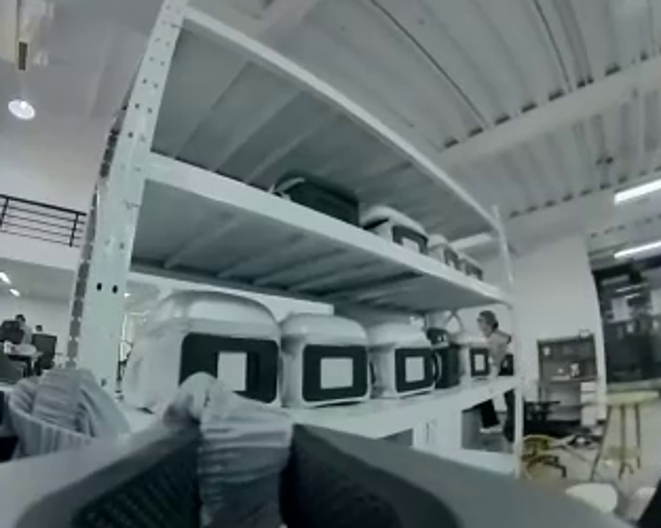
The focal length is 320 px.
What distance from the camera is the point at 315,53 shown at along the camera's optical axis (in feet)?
5.879

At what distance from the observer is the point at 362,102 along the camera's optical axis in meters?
2.254

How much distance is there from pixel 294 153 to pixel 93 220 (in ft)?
2.355

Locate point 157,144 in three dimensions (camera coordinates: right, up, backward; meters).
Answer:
(-0.585, 0.425, -0.956)

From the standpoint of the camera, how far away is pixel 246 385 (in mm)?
630

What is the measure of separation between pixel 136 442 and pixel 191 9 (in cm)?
82.0

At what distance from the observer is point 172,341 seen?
54.2cm

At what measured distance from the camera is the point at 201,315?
592 mm

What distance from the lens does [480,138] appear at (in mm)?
2624

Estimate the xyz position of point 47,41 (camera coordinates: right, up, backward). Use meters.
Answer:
(-3.695, 3.200, -2.734)

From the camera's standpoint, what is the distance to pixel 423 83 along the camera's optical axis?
2115 mm

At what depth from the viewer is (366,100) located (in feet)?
7.349

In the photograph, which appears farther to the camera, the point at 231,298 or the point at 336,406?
the point at 336,406

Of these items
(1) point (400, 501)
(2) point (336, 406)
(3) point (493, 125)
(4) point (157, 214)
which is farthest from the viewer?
(3) point (493, 125)

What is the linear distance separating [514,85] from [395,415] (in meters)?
2.454

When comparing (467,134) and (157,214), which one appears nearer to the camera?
(157,214)

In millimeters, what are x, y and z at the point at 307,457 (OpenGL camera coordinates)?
(-5, -62, -95)

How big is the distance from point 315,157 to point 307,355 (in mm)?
712

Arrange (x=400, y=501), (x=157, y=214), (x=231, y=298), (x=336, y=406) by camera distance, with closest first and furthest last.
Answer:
(x=400, y=501)
(x=157, y=214)
(x=231, y=298)
(x=336, y=406)

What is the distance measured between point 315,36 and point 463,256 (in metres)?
1.479

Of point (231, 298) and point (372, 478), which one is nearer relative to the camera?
point (372, 478)

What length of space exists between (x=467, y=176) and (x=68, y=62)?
553.3cm

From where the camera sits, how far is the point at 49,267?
4349 millimetres
